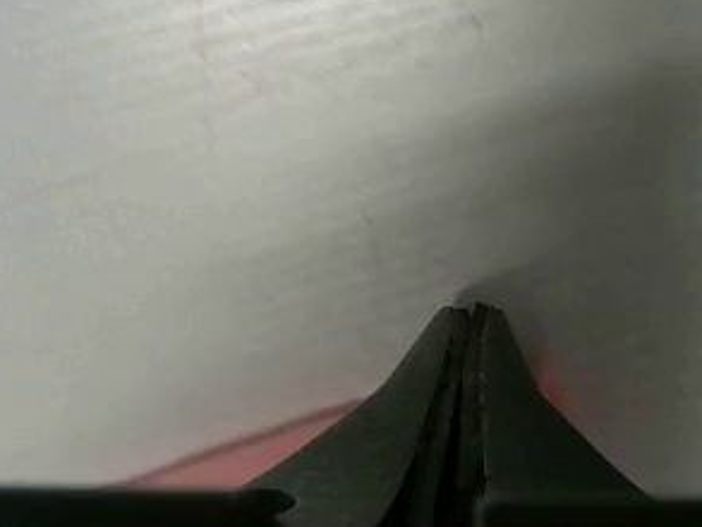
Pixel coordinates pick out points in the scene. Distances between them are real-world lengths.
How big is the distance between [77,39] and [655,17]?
0.09 meters

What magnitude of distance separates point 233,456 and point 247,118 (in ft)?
0.19

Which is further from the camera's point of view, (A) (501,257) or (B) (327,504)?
(A) (501,257)

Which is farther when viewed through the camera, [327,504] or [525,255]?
[525,255]

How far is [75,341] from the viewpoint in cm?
16.5

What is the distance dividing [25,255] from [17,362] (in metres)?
0.02

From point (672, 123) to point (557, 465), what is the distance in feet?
0.22

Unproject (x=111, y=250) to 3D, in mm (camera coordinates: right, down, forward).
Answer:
(-37, -2, 157)

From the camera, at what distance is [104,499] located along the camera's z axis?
3.6 centimetres

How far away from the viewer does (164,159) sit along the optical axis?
150 mm

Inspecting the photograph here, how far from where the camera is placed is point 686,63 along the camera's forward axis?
128mm

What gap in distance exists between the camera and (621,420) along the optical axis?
5.88 inches

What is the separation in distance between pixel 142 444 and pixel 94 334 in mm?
21

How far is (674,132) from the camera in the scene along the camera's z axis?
131 mm

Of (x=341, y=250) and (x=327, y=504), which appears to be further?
(x=341, y=250)

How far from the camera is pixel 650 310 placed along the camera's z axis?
5.58 inches

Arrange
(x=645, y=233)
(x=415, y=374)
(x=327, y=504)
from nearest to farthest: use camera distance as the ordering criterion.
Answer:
(x=327, y=504)
(x=415, y=374)
(x=645, y=233)

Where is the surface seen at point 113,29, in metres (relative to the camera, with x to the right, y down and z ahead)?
(-0.034, -0.035, 0.145)

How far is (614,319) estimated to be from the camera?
14.4 centimetres

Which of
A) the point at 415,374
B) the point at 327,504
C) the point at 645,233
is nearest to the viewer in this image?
the point at 327,504

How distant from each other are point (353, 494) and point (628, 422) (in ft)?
0.27

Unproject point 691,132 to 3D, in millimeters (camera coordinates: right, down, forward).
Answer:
(50, -19, 131)

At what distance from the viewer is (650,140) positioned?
0.435 feet
